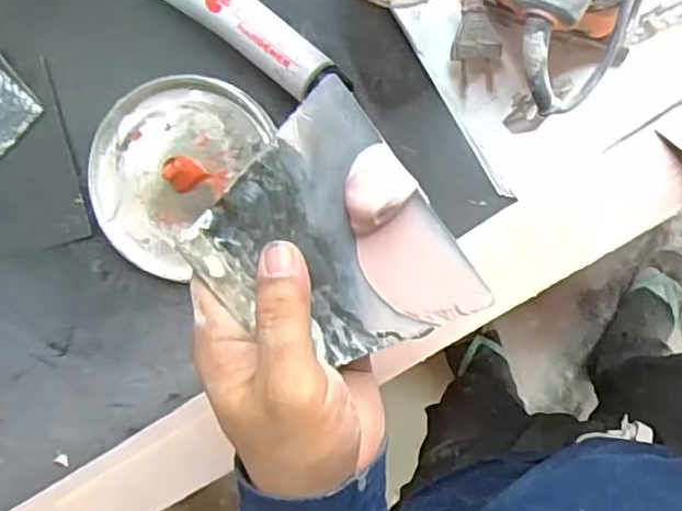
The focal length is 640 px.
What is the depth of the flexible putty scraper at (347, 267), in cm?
27.4
